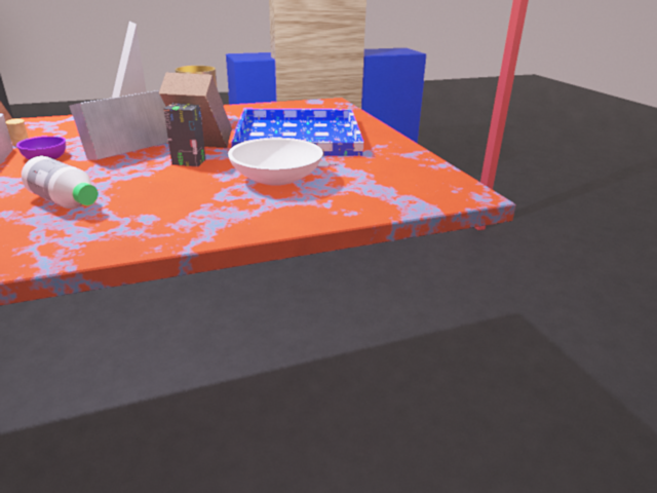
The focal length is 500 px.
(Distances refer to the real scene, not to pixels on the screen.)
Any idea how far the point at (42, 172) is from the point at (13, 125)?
approximately 31 centimetres
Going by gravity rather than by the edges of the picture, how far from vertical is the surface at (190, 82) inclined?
approximately 55°
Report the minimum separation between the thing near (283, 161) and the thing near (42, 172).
approximately 20 centimetres
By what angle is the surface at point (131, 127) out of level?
approximately 75°
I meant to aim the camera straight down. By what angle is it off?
approximately 61°
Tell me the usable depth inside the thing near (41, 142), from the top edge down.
approximately 2 centimetres
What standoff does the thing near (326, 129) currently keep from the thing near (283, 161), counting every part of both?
approximately 4 centimetres
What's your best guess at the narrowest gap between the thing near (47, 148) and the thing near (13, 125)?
approximately 5 centimetres
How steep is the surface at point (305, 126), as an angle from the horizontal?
approximately 0°
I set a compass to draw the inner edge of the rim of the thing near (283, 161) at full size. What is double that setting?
approximately 14 centimetres
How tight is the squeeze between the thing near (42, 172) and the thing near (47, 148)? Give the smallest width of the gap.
approximately 13 centimetres
